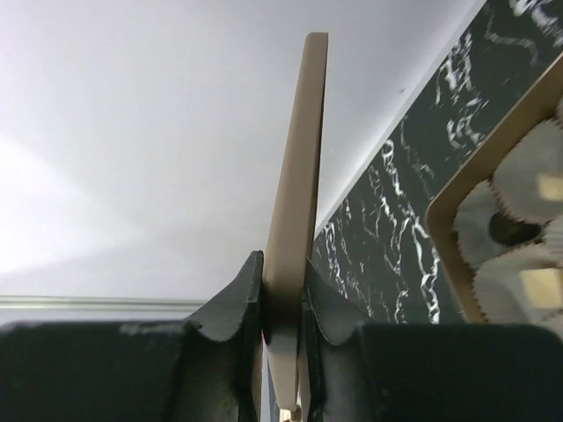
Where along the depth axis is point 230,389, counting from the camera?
0.057 metres.

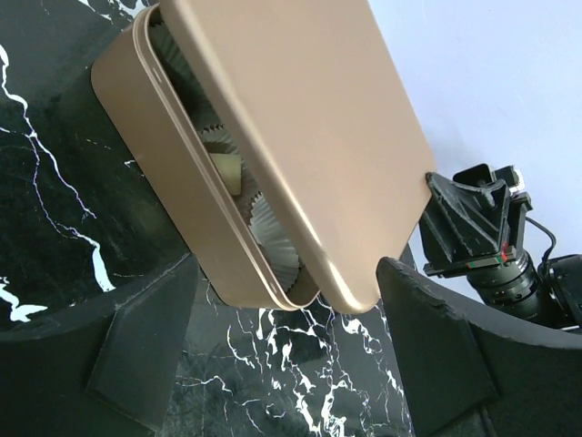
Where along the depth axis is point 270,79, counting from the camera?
0.165 metres.

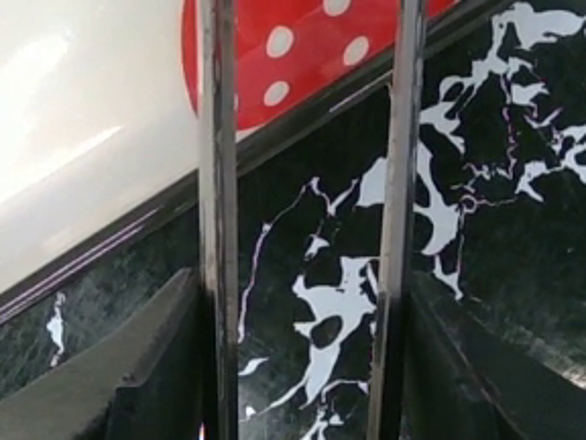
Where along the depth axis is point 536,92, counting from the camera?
0.193 metres.

